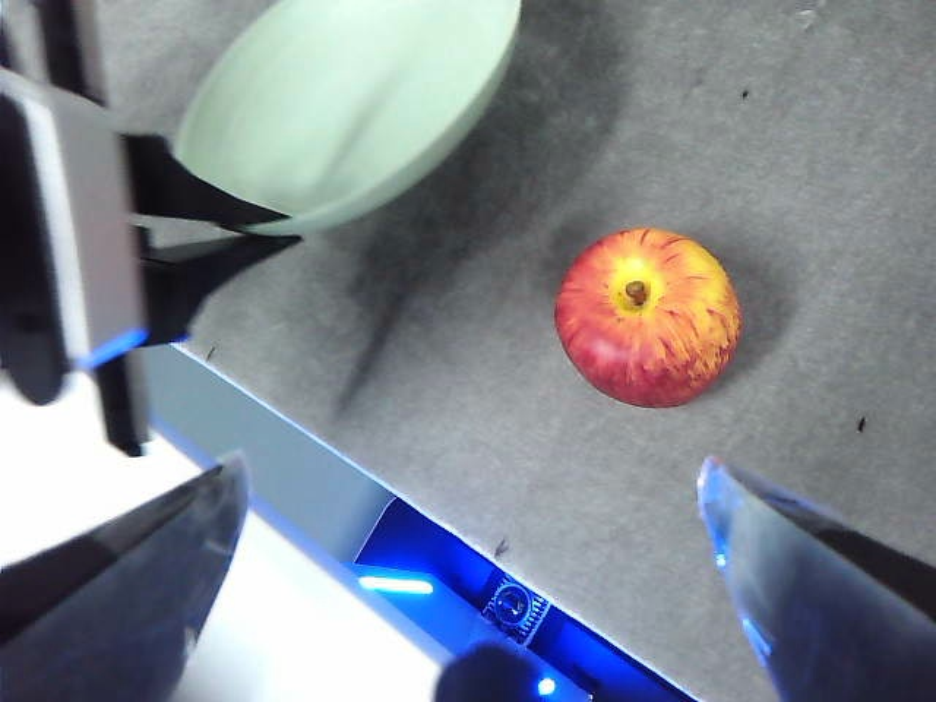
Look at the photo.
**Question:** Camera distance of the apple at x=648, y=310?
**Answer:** ~251mm.

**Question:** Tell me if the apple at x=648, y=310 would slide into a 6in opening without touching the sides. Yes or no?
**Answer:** Yes.

